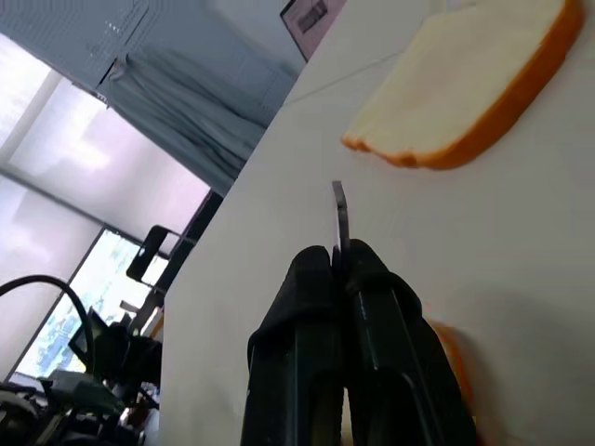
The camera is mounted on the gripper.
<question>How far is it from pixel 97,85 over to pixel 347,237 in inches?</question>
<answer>Approximately 54 in</answer>
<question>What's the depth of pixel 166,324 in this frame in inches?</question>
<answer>Approximately 20 in</answer>
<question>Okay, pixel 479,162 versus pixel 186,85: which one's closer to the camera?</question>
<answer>Pixel 479,162</answer>
